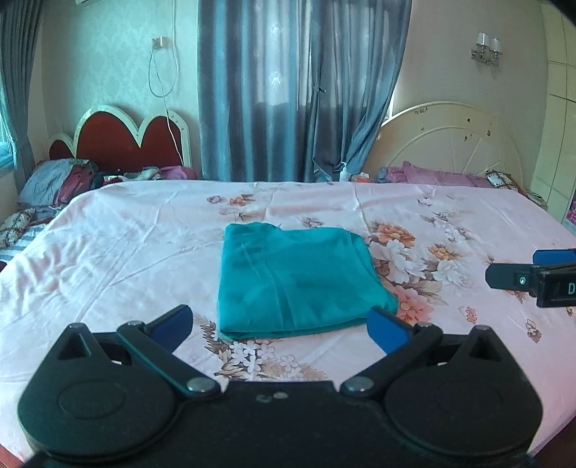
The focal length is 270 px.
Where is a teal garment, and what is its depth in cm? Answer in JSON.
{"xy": [284, 283], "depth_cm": 38.3}
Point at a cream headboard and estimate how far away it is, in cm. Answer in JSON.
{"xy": [450, 137], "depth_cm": 167.2}
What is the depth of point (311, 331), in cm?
34.1
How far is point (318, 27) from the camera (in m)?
1.258
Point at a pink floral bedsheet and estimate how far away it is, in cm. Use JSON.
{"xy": [133, 251], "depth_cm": 49.2}
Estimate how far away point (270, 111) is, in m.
1.614
